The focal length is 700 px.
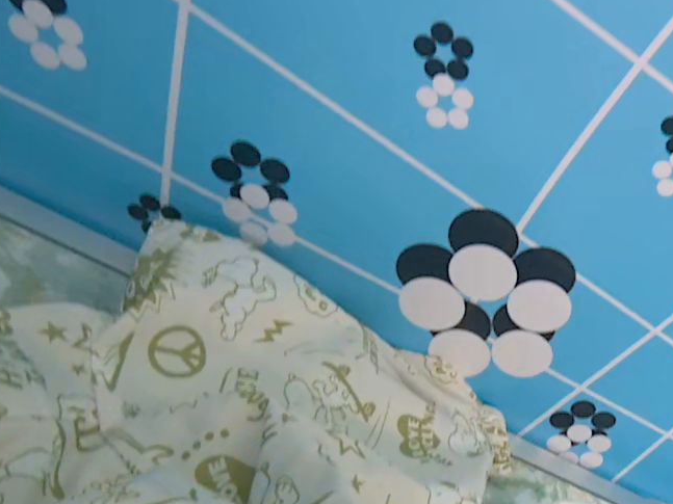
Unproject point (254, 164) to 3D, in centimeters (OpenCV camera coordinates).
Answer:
(-5.1, -5.9, 58.2)

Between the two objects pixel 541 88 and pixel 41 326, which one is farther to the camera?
pixel 541 88

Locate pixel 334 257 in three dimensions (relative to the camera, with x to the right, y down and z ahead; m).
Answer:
(0.004, 0.004, 0.616)

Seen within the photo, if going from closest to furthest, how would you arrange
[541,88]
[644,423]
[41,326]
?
[41,326], [541,88], [644,423]

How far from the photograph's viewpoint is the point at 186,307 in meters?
0.47

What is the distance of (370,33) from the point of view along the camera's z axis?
19.27 inches

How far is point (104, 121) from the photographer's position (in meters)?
0.59

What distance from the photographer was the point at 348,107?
1.738 ft

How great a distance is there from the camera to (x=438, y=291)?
605 millimetres

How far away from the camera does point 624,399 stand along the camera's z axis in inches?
24.46

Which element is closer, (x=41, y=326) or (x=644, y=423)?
(x=41, y=326)

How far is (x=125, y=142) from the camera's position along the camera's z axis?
0.60 metres

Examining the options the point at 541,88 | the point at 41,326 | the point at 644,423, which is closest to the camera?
the point at 41,326

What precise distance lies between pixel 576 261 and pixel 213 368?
274mm

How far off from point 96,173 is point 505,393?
1.197 feet

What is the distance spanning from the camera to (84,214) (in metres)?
0.65

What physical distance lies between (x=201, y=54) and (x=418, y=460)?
11.46 inches

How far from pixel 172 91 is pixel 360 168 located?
129 millimetres

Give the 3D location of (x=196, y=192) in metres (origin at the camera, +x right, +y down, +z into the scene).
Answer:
(-0.094, -0.040, 0.611)

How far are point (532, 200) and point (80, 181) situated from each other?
33.5 centimetres

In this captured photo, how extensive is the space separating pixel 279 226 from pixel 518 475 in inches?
11.43

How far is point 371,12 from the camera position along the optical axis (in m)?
0.48
